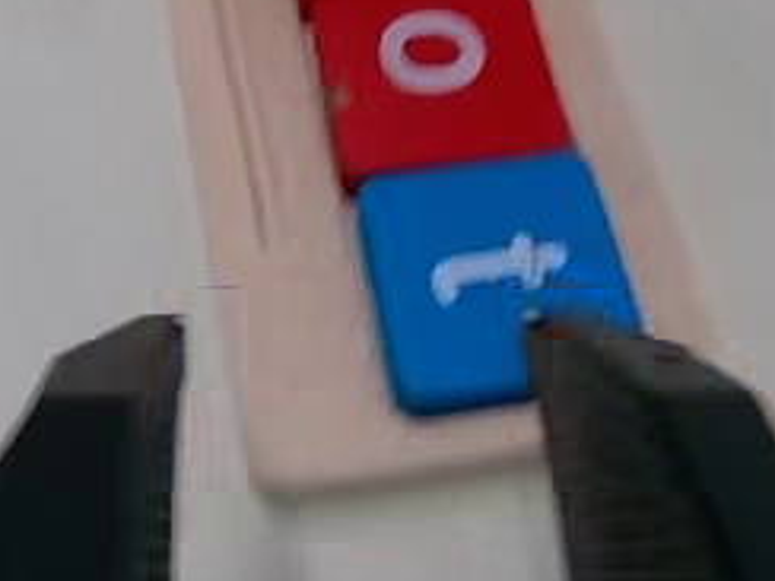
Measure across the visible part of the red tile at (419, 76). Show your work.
Physical span: about 2.9 cm
Endpoints: (327, 95), (542, 53)
Span in pixels = sqrt((542 - 327)^2 + (95 - 53)^2) = 219 px
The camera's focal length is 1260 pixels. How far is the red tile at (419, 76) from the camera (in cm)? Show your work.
Distance from the camera = focal length * physical span / span in pixels = 1260 * 2.9 / 219 = 16.7 cm
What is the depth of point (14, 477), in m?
0.074
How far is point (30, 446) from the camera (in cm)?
7.6
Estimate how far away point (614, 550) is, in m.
0.083
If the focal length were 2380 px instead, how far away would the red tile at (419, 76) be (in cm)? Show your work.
Distance from the camera = focal length * physical span / span in pixels = 2380 * 2.9 / 219 = 31.5 cm
